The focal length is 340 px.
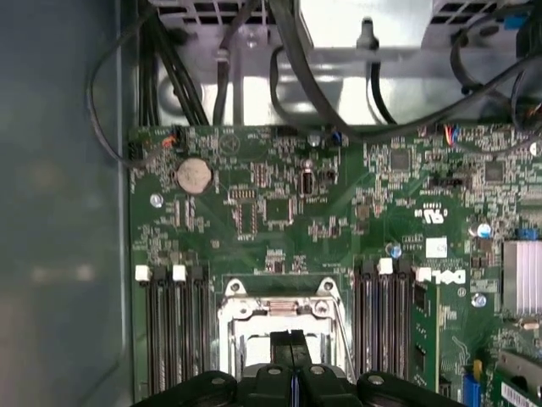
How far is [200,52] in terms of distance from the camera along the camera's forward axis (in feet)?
0.710

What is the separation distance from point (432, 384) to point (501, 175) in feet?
0.423

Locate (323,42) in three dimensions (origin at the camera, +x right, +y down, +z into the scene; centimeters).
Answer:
(1.9, -5.8, 11.9)

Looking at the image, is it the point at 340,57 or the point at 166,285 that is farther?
the point at 166,285

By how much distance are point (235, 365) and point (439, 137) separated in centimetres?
18.3

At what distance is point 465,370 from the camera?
0.205m

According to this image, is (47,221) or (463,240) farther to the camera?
(463,240)

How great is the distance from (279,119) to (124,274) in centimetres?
13.2

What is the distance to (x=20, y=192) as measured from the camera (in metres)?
0.116

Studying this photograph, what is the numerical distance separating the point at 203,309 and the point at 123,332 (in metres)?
0.048

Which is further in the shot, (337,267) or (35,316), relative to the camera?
(337,267)

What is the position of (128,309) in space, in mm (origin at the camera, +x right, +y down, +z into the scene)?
(-84, 60, 198)

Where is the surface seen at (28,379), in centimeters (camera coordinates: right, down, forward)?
(-8.5, 6.1, 11.7)

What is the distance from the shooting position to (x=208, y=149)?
201 mm

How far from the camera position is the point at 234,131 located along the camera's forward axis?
7.91 inches

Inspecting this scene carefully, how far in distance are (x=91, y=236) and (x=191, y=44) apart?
136 millimetres

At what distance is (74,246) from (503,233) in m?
0.236

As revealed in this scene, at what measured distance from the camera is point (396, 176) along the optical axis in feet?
0.663

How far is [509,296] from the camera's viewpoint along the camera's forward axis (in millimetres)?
198

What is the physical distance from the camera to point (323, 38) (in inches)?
4.68

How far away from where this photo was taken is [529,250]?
0.194m
